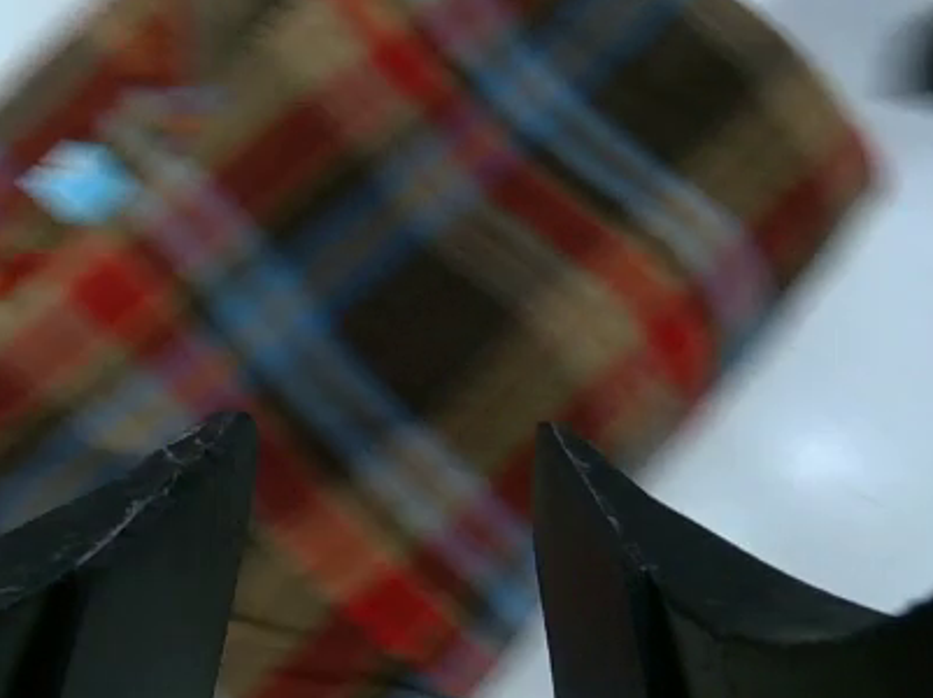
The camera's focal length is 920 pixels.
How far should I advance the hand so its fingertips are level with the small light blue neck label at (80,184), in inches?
5.1
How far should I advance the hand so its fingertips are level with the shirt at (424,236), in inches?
4.5
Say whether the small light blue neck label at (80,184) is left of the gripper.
Yes
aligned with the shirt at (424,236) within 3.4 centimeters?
No
